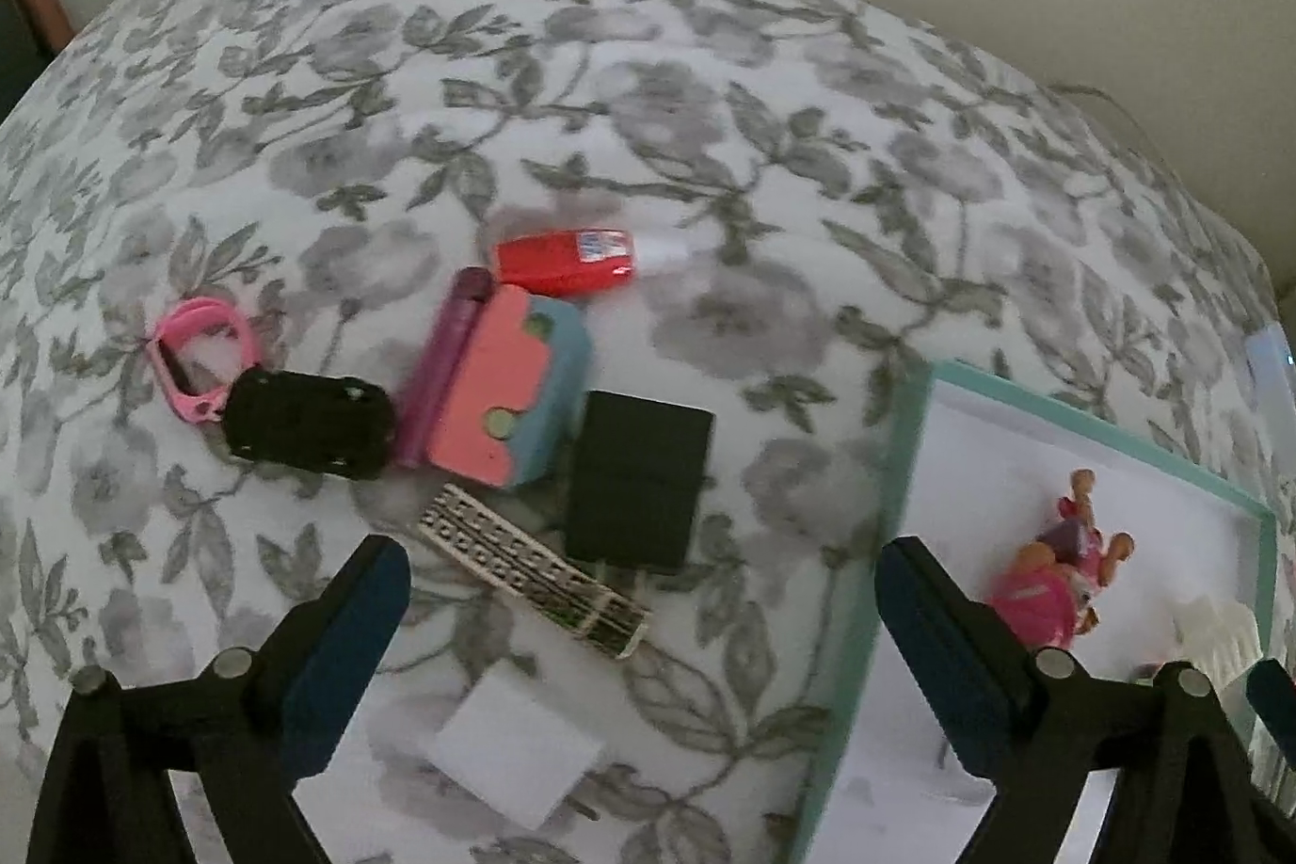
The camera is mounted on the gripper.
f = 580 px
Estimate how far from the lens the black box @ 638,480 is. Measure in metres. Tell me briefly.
Measured from the camera, the black box @ 638,480 is 0.175 m away.

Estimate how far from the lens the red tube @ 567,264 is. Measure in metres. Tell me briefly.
Measured from the camera, the red tube @ 567,264 is 0.214 m away.

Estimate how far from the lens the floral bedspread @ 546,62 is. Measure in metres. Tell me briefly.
Measured from the camera, the floral bedspread @ 546,62 is 0.280 m away.

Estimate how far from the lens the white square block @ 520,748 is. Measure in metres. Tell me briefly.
Measured from the camera, the white square block @ 520,748 is 0.145 m away.

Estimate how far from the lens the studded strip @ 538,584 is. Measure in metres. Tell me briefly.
Measured from the camera, the studded strip @ 538,584 is 0.175 m away.

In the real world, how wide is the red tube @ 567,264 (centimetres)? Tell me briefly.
To fit around the red tube @ 567,264, the fingers should spread 2.5 cm.

